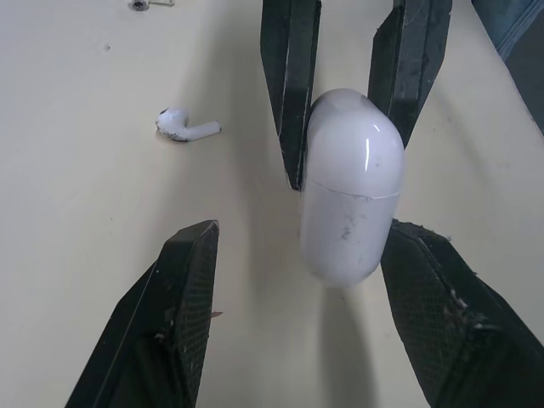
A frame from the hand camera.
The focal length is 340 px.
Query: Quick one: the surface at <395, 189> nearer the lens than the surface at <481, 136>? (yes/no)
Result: Yes
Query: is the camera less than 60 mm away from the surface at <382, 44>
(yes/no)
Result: No
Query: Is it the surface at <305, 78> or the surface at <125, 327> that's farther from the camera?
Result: surface at <305, 78>
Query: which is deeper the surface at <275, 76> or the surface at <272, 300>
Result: surface at <272, 300>
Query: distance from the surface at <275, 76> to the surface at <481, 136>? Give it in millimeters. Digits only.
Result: 125
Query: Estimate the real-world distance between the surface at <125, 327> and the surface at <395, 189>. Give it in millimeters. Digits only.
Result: 59
